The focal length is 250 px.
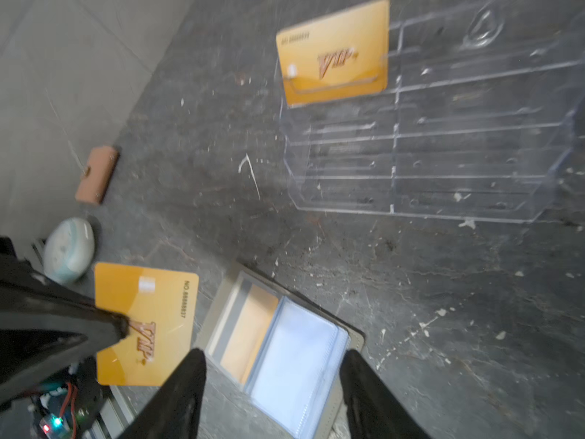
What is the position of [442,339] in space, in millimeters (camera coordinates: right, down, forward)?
(118, 89, 202)

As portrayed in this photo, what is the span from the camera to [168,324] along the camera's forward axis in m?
0.145

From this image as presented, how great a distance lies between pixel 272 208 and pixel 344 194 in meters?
0.085

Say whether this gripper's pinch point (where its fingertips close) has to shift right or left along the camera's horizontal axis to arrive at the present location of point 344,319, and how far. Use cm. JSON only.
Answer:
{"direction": "right", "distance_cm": 5.3}

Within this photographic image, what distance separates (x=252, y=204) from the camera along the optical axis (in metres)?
0.307

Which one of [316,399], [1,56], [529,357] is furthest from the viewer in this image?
[1,56]

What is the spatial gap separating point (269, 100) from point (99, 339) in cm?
31.7

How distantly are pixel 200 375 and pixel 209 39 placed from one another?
52.8 centimetres

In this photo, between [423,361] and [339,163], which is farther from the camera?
[339,163]

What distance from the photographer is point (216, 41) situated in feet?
1.441

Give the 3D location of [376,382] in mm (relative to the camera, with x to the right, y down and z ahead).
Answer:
(25, 46, 76)

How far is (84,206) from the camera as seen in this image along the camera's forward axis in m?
0.466

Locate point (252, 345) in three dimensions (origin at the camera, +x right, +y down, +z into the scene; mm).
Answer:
(-43, 121, 251)

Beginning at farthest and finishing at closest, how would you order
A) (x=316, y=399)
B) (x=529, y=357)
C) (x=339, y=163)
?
(x=339, y=163) → (x=316, y=399) → (x=529, y=357)

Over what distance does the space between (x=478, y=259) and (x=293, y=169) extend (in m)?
0.196

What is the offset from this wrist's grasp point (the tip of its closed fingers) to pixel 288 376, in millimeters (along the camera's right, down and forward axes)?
(1, 87, 136)

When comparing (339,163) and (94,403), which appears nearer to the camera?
(339,163)

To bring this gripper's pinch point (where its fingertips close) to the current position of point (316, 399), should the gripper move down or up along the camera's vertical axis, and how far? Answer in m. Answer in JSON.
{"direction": "down", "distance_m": 0.097}

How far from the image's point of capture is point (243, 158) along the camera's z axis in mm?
335

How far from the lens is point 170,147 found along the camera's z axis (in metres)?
0.406

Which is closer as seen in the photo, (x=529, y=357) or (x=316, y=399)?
(x=529, y=357)

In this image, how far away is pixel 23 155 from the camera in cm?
44.5

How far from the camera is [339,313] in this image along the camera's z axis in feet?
0.770

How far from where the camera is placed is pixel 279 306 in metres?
0.253

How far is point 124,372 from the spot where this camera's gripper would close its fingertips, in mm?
120

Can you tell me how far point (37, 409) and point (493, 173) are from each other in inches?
24.36
